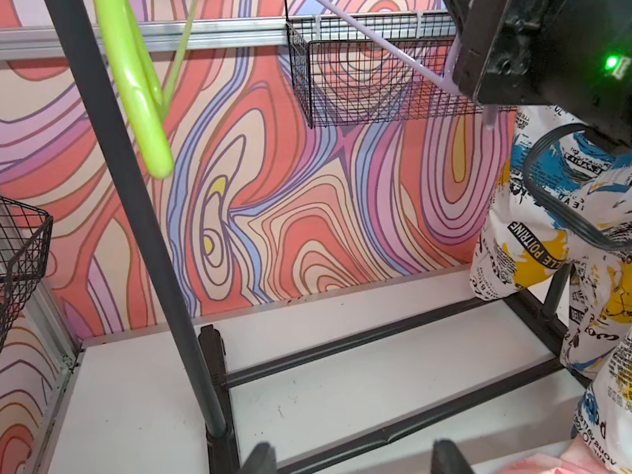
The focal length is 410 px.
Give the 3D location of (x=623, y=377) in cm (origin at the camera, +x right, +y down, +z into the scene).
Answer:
(27.9, 11.9, 34.3)

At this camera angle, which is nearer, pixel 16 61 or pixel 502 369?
pixel 16 61

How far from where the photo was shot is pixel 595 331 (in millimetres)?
445

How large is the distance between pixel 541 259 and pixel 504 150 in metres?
0.328

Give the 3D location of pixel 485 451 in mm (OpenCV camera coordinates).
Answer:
(231, 272, 529)

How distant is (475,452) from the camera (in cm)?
52.8

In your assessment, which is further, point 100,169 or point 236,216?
point 236,216

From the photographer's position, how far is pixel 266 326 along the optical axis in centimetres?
74.2

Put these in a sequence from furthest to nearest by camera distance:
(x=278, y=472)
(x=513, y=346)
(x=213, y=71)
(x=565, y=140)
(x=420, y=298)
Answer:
(x=420, y=298)
(x=513, y=346)
(x=213, y=71)
(x=278, y=472)
(x=565, y=140)

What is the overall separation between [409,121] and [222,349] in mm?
476

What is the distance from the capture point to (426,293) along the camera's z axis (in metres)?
0.779

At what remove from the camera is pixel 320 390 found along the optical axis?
62.4 centimetres

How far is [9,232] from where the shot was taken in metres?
0.632

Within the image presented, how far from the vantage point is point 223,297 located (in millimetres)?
781

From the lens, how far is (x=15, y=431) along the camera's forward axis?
2.004ft

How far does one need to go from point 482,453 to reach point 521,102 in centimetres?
49.2

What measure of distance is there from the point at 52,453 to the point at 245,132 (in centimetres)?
50.4

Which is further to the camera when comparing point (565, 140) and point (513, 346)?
point (513, 346)

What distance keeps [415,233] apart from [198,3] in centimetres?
52.1

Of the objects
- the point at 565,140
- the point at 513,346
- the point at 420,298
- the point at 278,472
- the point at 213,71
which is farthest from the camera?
the point at 420,298

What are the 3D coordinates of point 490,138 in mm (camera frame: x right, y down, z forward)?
(329, -173, 733)

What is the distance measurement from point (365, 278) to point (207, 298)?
31.0cm

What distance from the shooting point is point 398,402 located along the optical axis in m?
0.595
